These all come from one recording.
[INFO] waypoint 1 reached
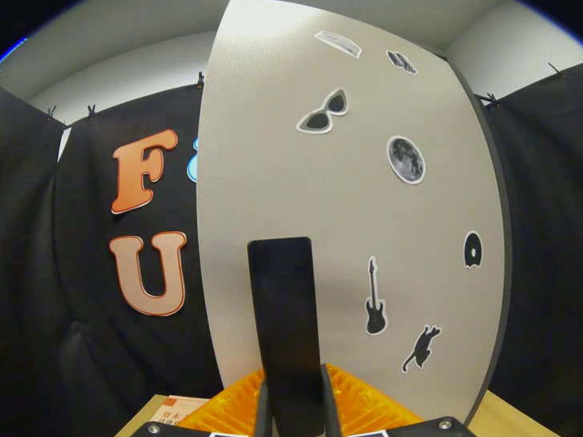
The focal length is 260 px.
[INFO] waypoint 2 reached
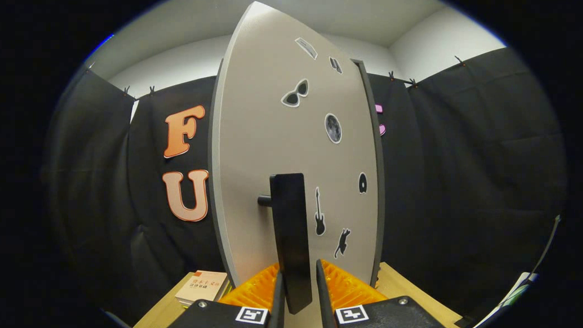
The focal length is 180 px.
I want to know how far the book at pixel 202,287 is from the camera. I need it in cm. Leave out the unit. 45.4
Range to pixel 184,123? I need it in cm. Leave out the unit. 89.8
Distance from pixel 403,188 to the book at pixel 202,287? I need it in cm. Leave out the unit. 120.5
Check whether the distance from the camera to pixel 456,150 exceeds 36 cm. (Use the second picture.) Yes
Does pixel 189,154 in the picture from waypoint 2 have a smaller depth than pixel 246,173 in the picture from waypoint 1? No
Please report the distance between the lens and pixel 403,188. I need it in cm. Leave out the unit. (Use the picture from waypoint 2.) 97.0
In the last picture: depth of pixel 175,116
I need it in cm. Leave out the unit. 90.4
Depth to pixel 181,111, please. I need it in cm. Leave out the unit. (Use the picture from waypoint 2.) 91.2
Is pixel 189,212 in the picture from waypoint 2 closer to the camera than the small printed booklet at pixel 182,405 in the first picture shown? No
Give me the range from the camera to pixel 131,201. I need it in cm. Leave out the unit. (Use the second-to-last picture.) 78.3
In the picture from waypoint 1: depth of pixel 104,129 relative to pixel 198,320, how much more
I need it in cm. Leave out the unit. 13.4
